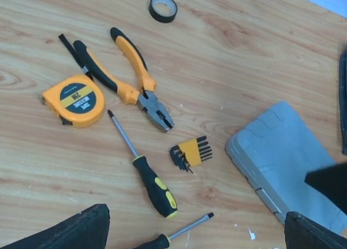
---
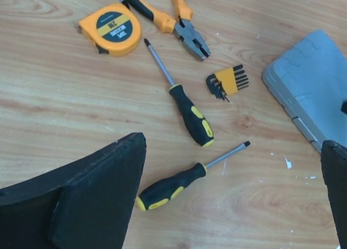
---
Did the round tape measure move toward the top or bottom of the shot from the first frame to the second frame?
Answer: Top
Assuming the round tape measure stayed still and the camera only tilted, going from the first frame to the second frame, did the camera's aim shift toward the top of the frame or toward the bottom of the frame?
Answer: Toward the bottom of the frame
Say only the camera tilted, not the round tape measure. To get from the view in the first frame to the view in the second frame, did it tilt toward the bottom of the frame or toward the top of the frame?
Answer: Toward the bottom of the frame
